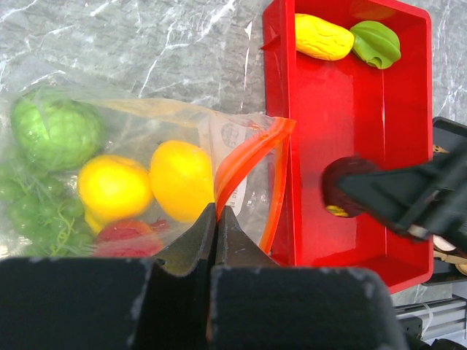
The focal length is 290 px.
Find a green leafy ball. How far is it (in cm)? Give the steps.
Position in the image: (57, 130)
Edge pixels: (42, 167), (67, 98)
Apparent size = √((67 - 42)² + (167 - 98)²) = 73 px
Physical size ≈ 6.5 cm
Distance from the camera = focal length × physical size / apparent size = 290 × 6.5 / 73 = 25.8 cm
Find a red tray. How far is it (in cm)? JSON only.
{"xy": [351, 107], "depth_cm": 48.0}
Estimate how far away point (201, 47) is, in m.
0.36
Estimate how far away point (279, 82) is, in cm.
36.5
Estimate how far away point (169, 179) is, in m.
0.24
